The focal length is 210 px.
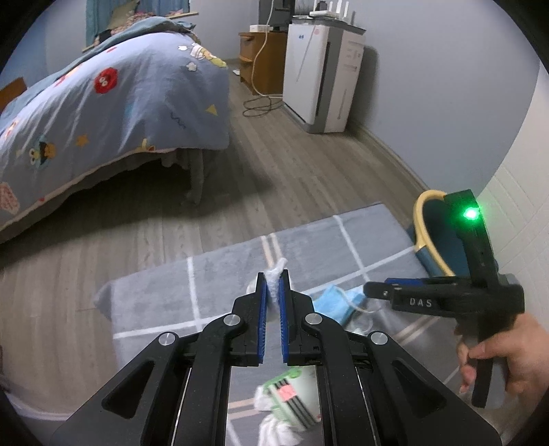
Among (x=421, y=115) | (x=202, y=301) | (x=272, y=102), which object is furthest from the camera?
(x=272, y=102)

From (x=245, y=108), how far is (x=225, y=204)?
2.686ft

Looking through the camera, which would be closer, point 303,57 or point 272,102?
point 303,57

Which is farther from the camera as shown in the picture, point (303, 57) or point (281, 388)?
point (303, 57)

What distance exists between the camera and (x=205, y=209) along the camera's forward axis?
64.8 centimetres

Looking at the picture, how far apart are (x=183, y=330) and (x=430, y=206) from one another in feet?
1.774

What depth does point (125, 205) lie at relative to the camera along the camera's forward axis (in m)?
0.634

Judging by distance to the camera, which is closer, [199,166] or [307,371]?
[307,371]

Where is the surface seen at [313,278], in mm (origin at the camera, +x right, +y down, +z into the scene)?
(54, 73, 289)

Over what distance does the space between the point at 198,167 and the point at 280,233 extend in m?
0.424

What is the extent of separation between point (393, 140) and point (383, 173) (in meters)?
0.168

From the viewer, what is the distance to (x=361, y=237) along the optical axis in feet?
1.092

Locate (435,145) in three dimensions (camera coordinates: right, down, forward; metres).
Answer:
(0.619, -0.313, 0.593)

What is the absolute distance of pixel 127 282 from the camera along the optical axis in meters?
0.255

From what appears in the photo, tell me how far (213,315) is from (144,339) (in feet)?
0.353

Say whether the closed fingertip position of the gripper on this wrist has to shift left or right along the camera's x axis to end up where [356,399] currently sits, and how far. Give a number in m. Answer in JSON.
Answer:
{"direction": "right", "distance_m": 0.021}

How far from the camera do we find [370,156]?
0.909 meters

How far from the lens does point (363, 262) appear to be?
306 millimetres

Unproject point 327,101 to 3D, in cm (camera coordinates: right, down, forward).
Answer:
(25.0, -59.4, 85.6)

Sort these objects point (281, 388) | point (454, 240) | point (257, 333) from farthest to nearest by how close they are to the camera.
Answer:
point (454, 240) → point (281, 388) → point (257, 333)

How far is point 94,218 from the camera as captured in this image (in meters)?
0.588

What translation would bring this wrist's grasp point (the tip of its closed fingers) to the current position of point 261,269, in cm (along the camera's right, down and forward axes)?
(-1.8, 2.5, 16.1)

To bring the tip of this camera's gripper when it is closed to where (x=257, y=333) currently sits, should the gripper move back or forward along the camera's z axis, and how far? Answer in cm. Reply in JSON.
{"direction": "back", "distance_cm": 5.9}

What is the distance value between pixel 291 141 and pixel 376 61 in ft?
1.981

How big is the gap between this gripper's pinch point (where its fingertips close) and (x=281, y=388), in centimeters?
13.9

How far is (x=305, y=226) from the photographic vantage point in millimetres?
340

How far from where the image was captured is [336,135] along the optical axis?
1003mm
